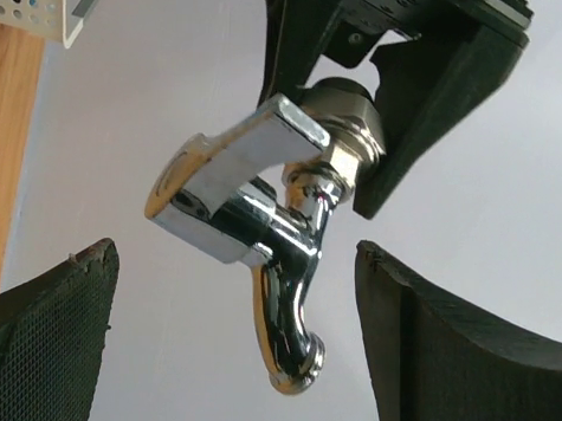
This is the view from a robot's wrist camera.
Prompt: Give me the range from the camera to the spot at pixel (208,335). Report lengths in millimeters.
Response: 765

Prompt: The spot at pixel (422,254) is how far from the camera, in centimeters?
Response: 82

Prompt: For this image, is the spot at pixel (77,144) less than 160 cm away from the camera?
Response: Yes

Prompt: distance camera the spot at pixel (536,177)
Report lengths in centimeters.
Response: 85

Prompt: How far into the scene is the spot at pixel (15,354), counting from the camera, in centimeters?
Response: 8

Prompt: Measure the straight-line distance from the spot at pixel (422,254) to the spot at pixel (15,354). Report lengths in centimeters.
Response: 79

